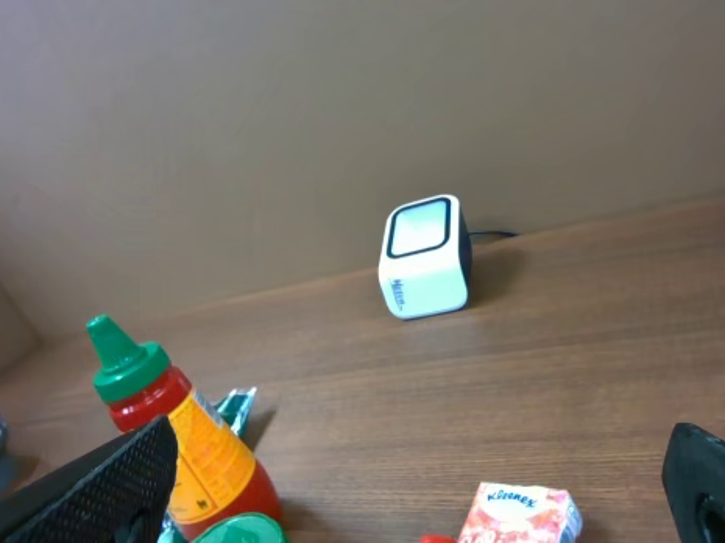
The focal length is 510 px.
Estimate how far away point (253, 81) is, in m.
0.62
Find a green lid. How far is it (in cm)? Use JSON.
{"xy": [136, 362], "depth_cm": 28.6}
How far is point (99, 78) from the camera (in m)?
0.67
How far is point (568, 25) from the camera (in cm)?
51.1
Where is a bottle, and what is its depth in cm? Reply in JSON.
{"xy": [223, 489], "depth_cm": 30.9}
